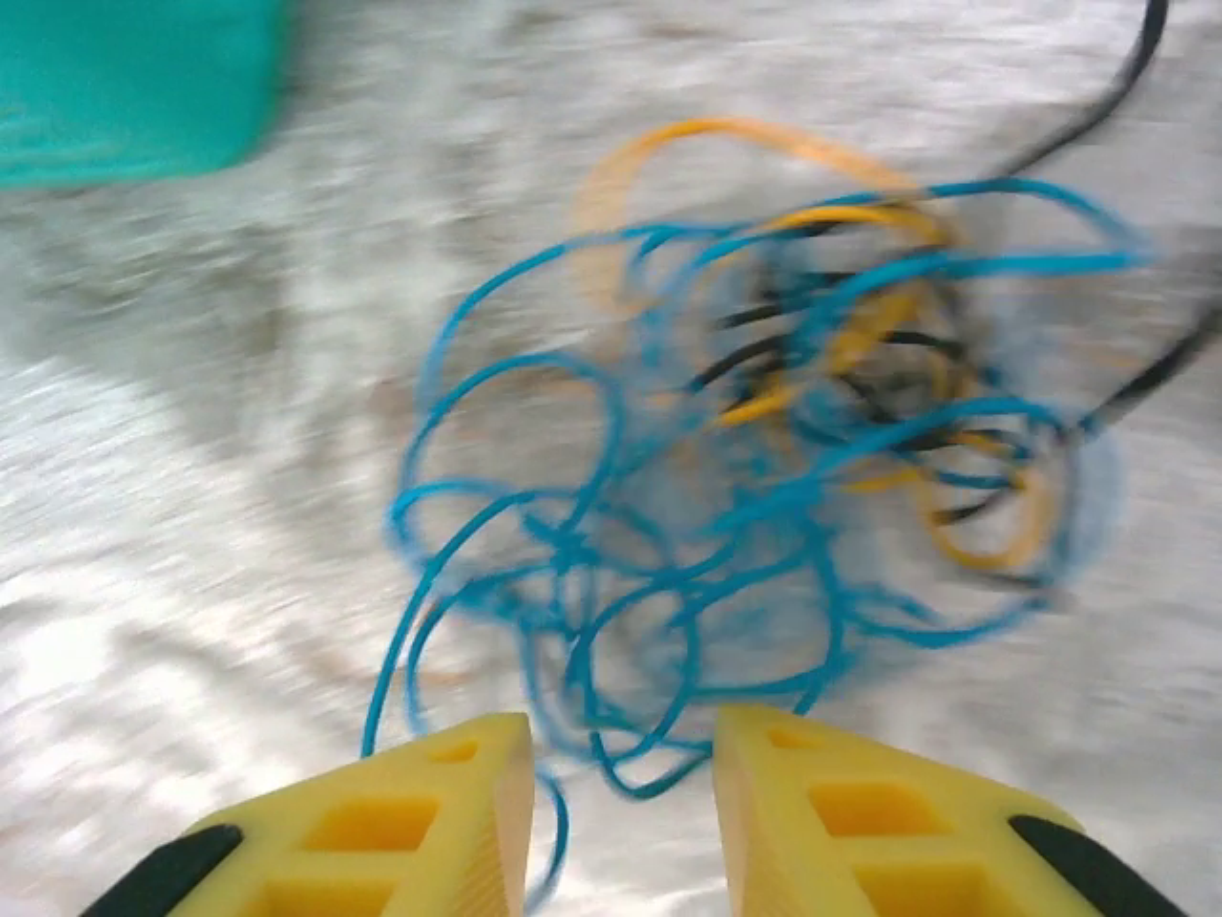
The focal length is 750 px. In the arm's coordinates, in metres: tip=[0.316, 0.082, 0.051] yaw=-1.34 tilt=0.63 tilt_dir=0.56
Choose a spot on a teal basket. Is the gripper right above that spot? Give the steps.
Teal basket: at (121, 90)
Going straight down, the gripper lands at: (671, 693)
Error right in the image: about -0.081 m
Error up in the image: about 0.100 m
Image right, in the arm's axes = (cos(yaw), sin(yaw)) = (cos(-1.34), sin(-1.34)) = (0.229, -0.973)
Image up, in the arm's axes = (-sin(yaw), cos(yaw)) = (0.973, 0.229)
Move = error right * image right + error up * image up = -0.081 * (0.229, -0.973) + 0.100 * (0.973, 0.229) = (0.079, 0.102) m
New position = tip + move = (0.316, 0.082) + (0.079, 0.102) = (0.395, 0.184) m
Distance to move = sqrt(0.079^2 + 0.102^2) = 0.129 m
Lined up (within 0.02 m)? 0.129 >= 0.02, so no
